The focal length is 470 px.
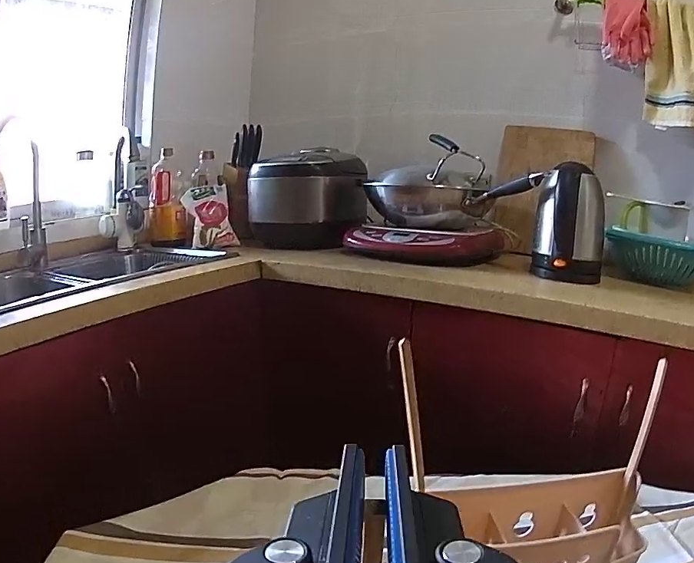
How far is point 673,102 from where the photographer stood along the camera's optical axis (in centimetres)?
89.9

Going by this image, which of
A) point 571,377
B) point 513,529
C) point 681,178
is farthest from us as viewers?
point 681,178

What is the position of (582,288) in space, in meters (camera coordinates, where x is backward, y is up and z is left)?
(-0.783, -0.004, -0.424)

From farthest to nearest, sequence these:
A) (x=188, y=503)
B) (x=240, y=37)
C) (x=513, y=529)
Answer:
(x=240, y=37), (x=188, y=503), (x=513, y=529)

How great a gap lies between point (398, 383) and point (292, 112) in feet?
3.678

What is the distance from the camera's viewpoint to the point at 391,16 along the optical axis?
135.8 centimetres

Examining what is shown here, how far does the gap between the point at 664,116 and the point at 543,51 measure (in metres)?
0.385

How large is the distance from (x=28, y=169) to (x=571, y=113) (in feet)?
4.733

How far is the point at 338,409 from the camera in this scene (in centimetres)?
96.7

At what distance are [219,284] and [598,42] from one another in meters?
1.151

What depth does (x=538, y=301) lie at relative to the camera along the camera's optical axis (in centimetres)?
70.8

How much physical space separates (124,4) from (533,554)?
1.767m

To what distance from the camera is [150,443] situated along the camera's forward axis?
771mm

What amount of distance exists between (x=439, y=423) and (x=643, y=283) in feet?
1.814

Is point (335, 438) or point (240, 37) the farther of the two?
point (240, 37)

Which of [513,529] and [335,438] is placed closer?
[513,529]

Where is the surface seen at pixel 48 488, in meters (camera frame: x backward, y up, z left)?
(-0.583, -0.305, 0.478)

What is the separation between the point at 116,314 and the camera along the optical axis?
2.281ft

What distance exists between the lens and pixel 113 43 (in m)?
1.279

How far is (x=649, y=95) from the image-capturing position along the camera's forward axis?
956mm

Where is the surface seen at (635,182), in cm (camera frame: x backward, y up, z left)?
(-106.7, 28.7, -75.0)

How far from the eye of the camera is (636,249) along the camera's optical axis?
2.846 feet
